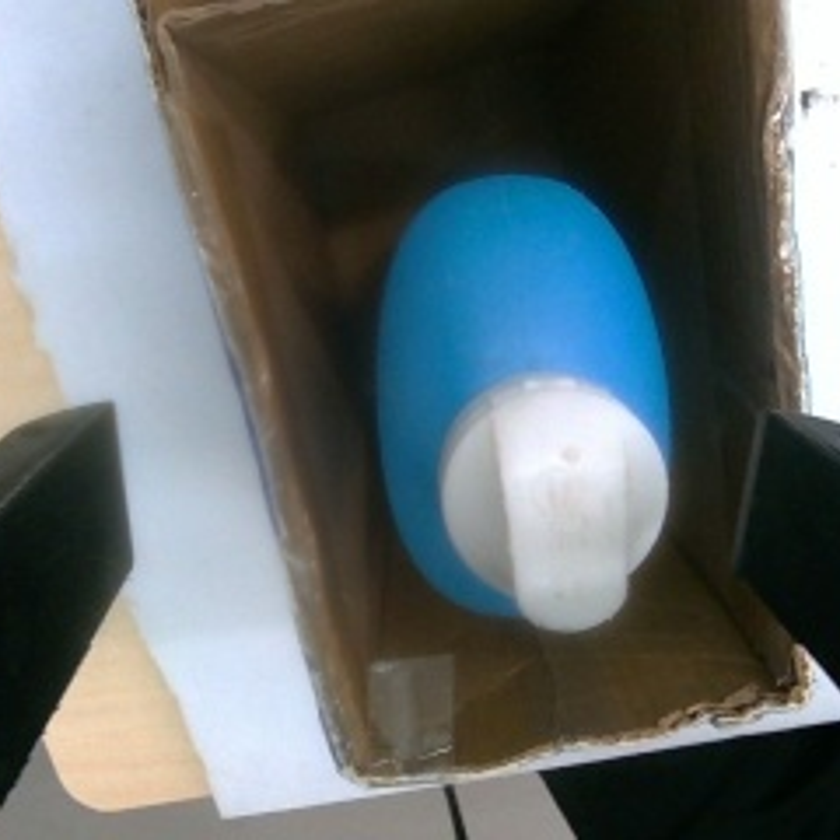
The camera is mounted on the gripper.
Q1. Which is it in the photo: is the bottle up or down from the box located at (425,120)?
A1. Down

Q2. Would the bottle be too wide for fingers opened to 0.8 inches? Write 1 for yes and 0 for no.
A2. 1

Q3. Which way does the bottle need to move relative to the camera to reach the box located at (425,120), farther or closer?
A3. Farther

